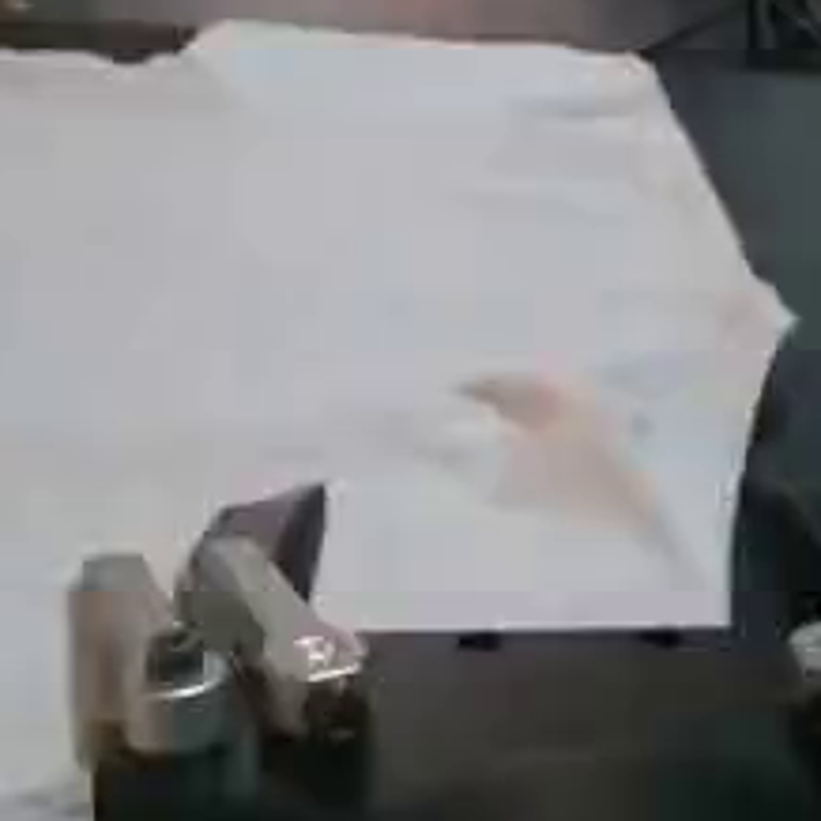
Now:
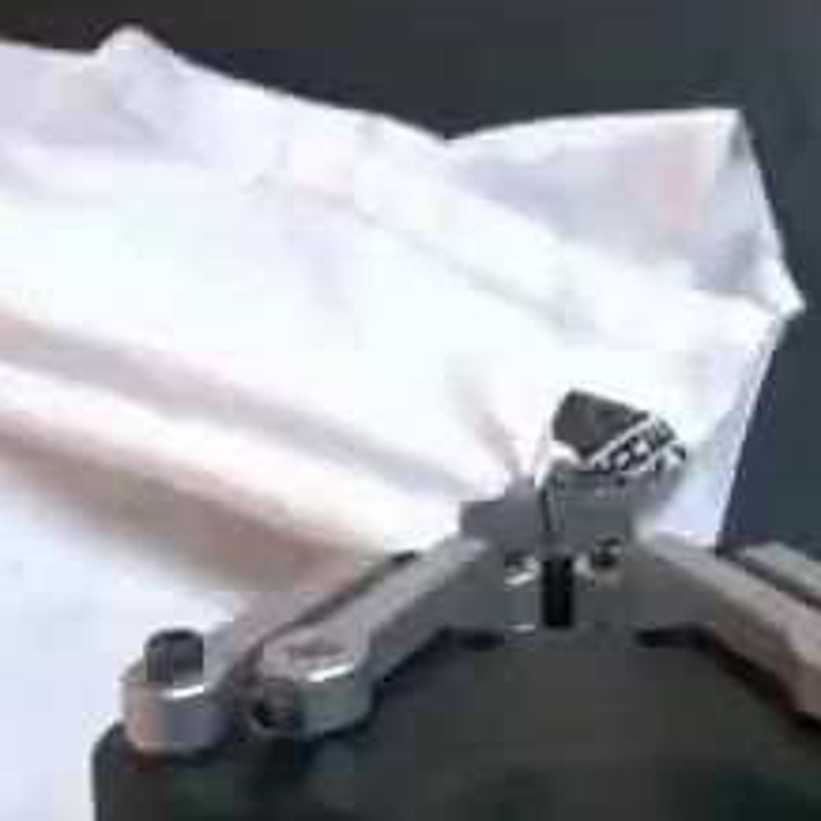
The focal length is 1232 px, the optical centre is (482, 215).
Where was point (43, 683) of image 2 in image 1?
out of view
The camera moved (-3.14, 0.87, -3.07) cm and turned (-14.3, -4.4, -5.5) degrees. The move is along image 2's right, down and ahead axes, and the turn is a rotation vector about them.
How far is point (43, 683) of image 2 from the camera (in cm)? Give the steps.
Match in image 1: out of view, so can't triangulate
Estimated depth: about 20.3 cm
